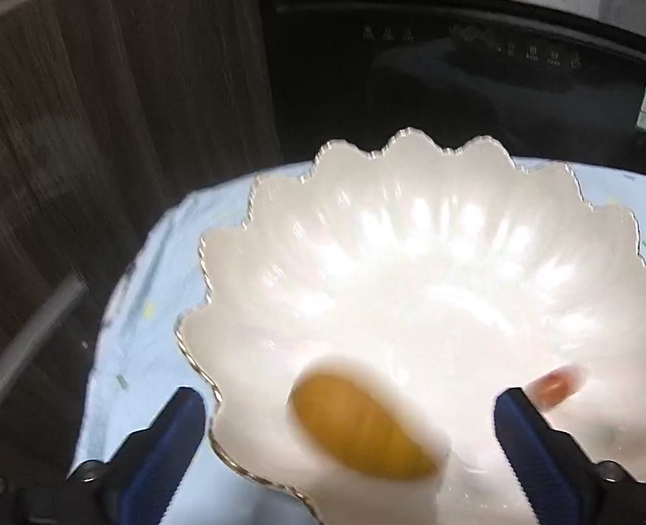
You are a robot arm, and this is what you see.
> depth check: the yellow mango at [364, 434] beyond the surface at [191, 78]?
no
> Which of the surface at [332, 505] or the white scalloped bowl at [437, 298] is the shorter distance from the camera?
the surface at [332, 505]
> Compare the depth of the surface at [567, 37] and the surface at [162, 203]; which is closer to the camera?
the surface at [567, 37]
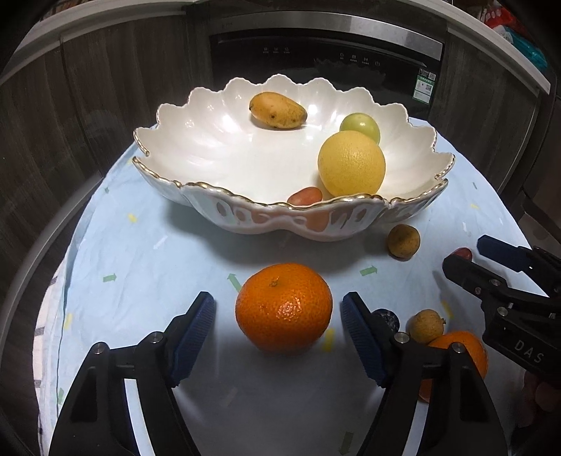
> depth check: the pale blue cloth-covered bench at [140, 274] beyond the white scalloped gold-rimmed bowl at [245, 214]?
yes
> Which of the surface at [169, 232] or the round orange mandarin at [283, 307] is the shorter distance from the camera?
the round orange mandarin at [283, 307]
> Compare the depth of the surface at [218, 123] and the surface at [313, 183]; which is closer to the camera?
the surface at [313, 183]
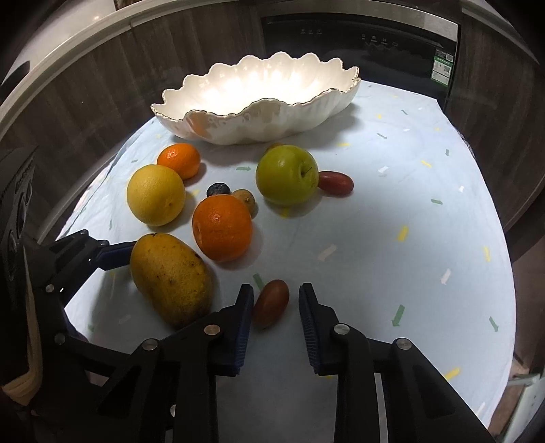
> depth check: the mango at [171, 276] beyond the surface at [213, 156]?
no
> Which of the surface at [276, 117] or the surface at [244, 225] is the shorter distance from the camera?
the surface at [244, 225]
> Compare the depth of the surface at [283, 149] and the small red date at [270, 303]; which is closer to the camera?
the small red date at [270, 303]
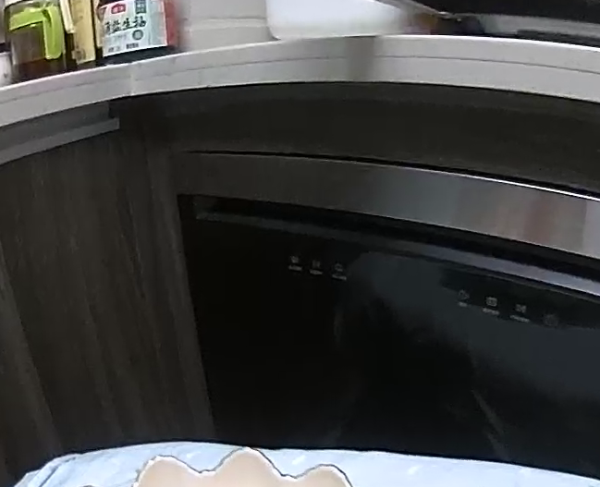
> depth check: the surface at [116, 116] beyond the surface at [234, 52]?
yes
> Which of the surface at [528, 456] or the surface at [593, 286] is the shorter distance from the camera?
the surface at [593, 286]
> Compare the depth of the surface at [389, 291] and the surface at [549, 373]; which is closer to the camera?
the surface at [549, 373]
